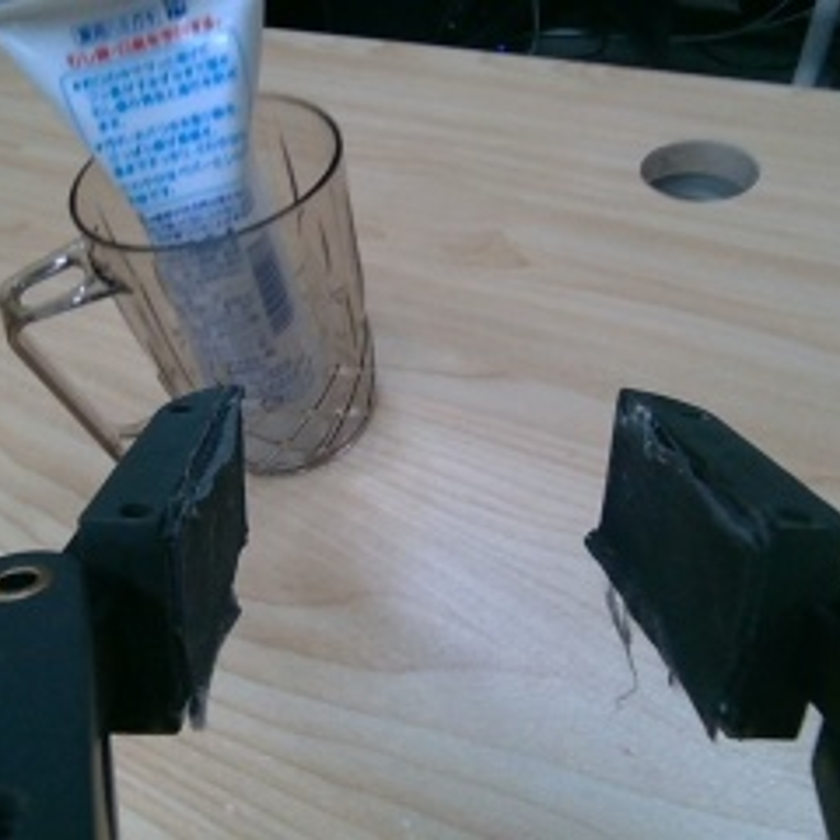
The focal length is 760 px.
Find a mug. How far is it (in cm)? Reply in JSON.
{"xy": [236, 302], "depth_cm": 20.1}
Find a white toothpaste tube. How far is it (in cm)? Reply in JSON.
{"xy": [145, 64], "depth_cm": 17.1}
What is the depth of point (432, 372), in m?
0.283
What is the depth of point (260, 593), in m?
0.234
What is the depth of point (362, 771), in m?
0.196
